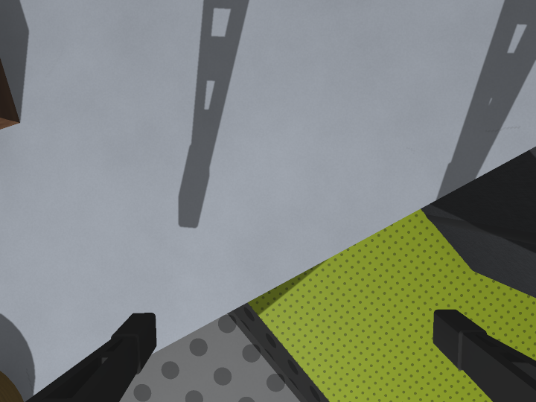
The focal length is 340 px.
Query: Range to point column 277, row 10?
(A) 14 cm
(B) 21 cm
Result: (A) 14 cm
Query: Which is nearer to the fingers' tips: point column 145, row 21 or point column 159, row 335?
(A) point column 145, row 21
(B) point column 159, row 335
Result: (B) point column 159, row 335
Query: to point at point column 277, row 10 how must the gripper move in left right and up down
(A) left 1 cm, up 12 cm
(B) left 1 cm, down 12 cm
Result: (A) left 1 cm, up 12 cm
